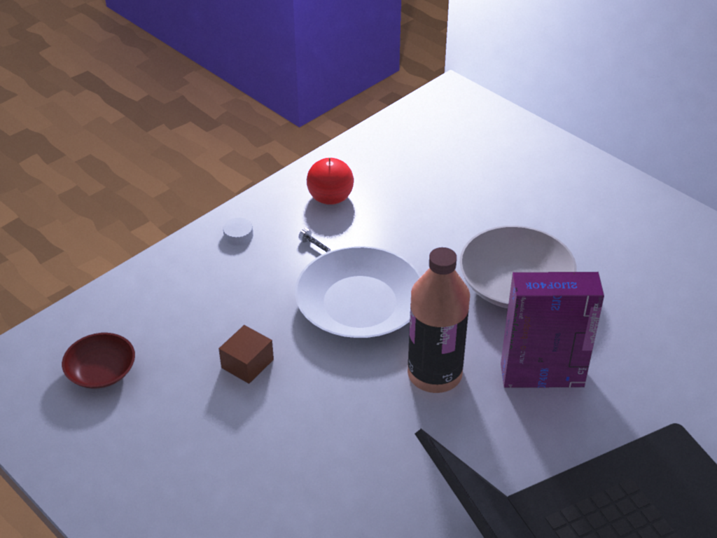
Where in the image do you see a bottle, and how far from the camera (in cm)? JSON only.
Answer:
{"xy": [438, 324], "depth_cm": 120.5}

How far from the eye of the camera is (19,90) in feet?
9.353

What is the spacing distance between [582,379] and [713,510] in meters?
0.211

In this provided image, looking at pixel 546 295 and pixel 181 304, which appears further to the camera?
pixel 181 304

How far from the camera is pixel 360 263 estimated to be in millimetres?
1429

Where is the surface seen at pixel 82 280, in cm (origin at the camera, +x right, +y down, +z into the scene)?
(-59.1, 2.5, 233.4)

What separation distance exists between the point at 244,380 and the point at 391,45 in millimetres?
1700

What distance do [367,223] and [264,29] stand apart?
49.27 inches

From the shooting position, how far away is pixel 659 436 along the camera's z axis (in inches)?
48.18

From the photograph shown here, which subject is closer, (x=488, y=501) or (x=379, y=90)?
(x=488, y=501)

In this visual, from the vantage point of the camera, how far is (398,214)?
4.981 feet

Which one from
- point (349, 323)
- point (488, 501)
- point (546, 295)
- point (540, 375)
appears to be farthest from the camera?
point (349, 323)

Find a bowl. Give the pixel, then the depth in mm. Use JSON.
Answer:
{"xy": [98, 360], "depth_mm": 1319}

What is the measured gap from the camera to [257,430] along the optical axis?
1.246 m

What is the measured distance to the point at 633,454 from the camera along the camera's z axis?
1.206 metres

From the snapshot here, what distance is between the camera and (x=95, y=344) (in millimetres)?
1326

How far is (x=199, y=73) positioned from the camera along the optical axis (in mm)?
2906

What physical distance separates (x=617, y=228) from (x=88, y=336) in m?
0.717

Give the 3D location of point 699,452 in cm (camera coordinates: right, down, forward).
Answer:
(37.7, 20.3, 120.8)
